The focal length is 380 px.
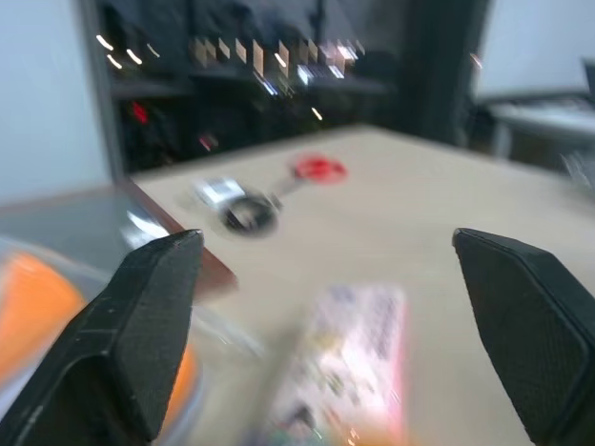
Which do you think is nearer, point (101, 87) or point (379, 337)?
point (379, 337)

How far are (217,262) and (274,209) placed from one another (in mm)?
118

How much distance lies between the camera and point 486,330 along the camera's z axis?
0.084m

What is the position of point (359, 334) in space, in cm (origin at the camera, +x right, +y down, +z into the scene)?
(3.6, 6.4, 21.6)

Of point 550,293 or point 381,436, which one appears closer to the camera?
point 550,293

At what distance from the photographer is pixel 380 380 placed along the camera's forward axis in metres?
0.189

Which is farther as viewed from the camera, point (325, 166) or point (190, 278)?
point (325, 166)

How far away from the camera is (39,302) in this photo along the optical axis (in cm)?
20.5

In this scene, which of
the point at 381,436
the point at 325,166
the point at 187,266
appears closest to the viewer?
the point at 187,266

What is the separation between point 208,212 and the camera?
472 mm

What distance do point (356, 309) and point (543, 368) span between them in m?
0.174

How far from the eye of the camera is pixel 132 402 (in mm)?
61

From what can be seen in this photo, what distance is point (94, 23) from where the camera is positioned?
2.473 ft

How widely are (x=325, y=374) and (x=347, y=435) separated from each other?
0.033 meters

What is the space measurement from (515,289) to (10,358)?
0.691 ft

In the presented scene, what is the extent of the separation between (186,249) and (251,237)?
0.329 meters

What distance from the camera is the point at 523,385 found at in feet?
0.233

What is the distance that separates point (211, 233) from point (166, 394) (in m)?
0.359

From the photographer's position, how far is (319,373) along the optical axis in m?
0.189

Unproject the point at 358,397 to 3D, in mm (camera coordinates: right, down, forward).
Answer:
(29, 83, 178)

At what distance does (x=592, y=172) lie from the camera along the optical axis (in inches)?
21.85

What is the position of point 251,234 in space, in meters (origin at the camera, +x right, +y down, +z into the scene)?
(-0.052, 0.013, 0.423)

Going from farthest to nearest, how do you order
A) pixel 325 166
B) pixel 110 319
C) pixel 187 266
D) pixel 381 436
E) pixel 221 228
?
pixel 325 166
pixel 221 228
pixel 381 436
pixel 187 266
pixel 110 319
